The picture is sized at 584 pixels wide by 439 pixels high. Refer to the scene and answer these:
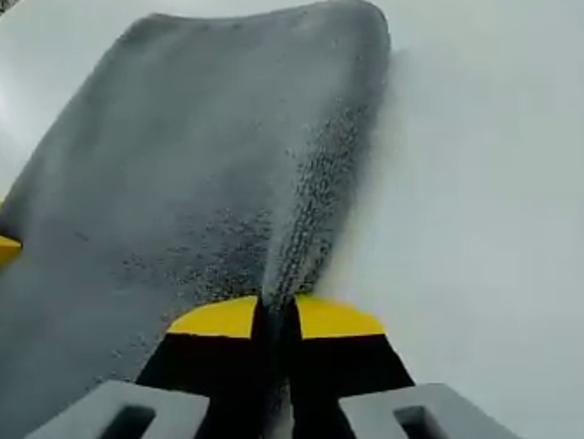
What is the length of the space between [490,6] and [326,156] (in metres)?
0.185

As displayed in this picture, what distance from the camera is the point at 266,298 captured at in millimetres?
124

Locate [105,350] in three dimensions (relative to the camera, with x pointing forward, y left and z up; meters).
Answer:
(0.126, 0.070, -0.056)

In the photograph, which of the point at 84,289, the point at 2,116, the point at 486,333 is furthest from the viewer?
the point at 2,116

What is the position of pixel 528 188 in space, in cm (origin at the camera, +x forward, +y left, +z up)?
(14.0, -10.5, 0.8)

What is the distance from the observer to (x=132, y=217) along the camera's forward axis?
0.154 metres

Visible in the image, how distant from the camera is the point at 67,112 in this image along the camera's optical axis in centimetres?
19.5

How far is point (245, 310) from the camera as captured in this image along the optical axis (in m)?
0.104

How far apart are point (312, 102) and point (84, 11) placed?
0.381m

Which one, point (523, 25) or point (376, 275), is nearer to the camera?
point (376, 275)

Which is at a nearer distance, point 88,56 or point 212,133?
point 212,133

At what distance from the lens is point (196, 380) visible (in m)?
0.074

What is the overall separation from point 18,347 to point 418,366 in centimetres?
16.8

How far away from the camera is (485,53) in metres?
0.182

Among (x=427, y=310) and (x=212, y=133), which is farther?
(x=212, y=133)

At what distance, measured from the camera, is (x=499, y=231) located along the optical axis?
0.135 m

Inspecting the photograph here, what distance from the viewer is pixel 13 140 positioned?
23.9cm

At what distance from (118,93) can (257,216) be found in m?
0.132

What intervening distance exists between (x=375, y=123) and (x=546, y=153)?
0.089m

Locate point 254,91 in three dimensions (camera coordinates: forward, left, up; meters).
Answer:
(0.173, 0.018, 0.063)

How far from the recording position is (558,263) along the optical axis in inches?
4.80

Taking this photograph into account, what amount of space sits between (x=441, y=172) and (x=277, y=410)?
117 mm

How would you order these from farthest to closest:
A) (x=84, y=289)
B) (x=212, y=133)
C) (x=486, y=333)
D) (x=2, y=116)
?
(x=2, y=116) > (x=212, y=133) > (x=84, y=289) > (x=486, y=333)
